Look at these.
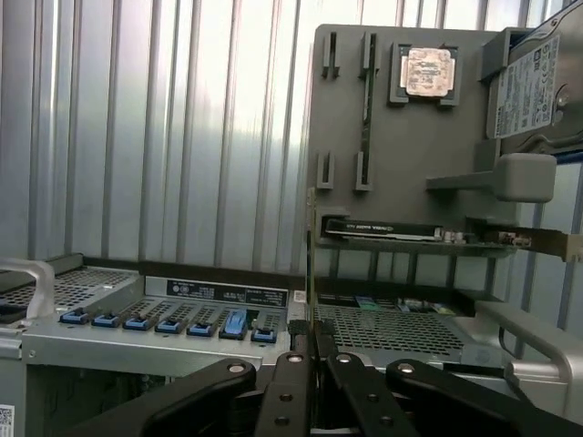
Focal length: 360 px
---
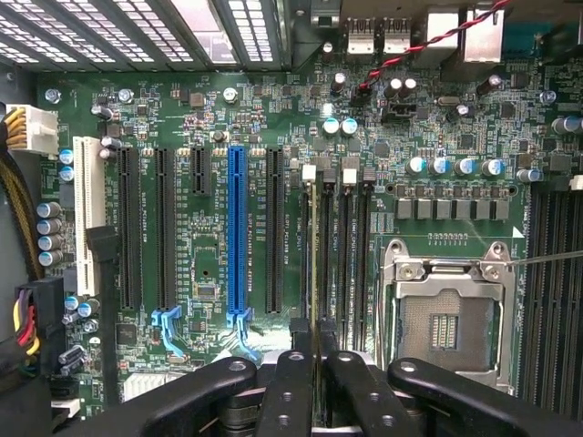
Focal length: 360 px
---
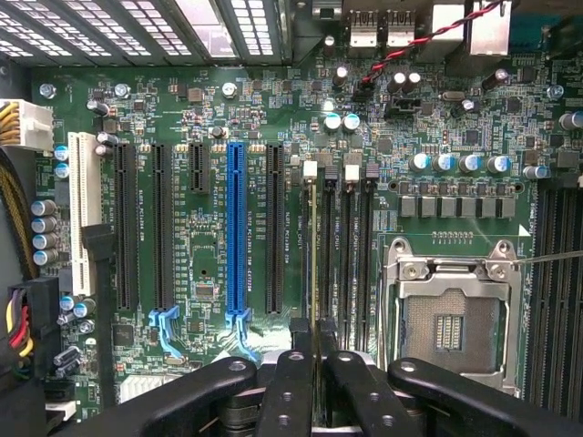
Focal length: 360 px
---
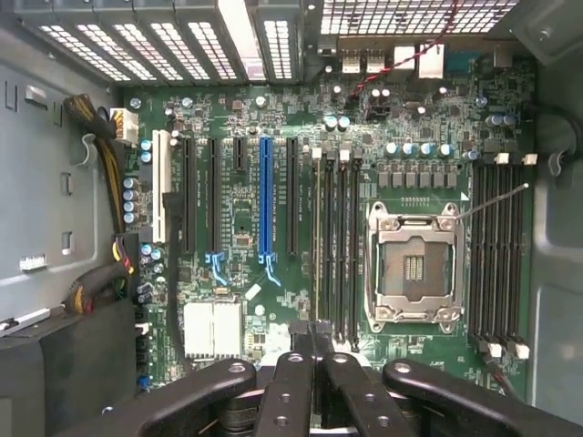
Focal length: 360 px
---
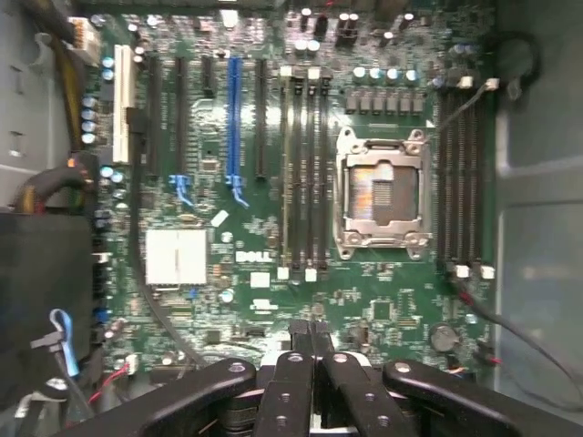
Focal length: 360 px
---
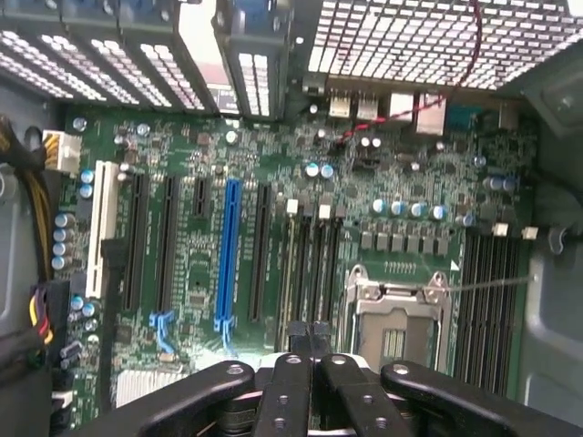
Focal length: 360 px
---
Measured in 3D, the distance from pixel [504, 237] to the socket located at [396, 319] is 9.2 centimetres.
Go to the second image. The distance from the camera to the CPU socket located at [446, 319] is 19.9 centimetres.
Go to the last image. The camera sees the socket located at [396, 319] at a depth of 24.2 centimetres.
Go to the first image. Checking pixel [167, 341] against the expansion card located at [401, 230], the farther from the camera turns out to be the expansion card located at [401, 230].
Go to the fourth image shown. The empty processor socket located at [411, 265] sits 28.0 centimetres from the camera.
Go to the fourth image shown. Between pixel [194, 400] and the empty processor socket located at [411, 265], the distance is 22.7 centimetres.
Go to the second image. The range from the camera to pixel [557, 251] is 19.5 centimetres.
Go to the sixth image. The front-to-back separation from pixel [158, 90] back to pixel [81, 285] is 3.4 centimetres.
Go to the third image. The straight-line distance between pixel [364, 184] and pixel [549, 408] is 16.1 centimetres.
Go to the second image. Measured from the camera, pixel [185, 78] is 19.7 centimetres away.
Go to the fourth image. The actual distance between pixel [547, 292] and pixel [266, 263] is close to 21.0 centimetres.
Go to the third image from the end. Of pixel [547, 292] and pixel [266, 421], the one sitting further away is pixel [547, 292].
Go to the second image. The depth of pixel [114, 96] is 19.9 centimetres.
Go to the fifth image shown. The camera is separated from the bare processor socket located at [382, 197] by 28.1 centimetres.
